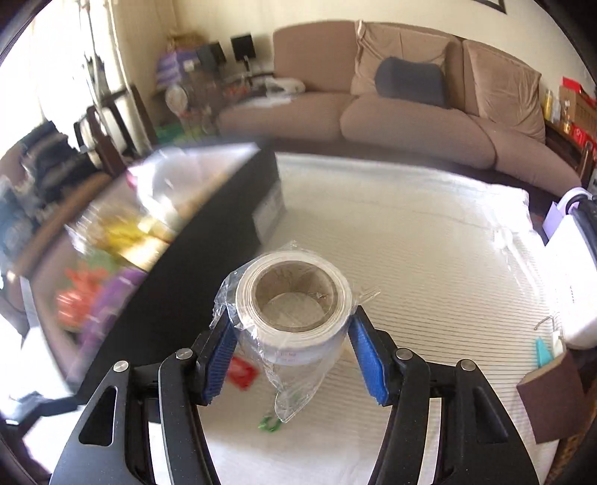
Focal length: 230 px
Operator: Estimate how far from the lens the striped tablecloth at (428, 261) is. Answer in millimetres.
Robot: around 236 mm
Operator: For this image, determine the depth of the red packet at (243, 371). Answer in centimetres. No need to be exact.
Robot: around 18 cm
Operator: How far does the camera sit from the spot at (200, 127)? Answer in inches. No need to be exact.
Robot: around 44 in
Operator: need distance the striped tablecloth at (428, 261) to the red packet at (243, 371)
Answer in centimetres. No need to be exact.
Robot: around 23 cm
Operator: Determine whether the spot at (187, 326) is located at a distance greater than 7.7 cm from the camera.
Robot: yes
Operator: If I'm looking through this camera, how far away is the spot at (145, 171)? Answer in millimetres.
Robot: around 255 mm
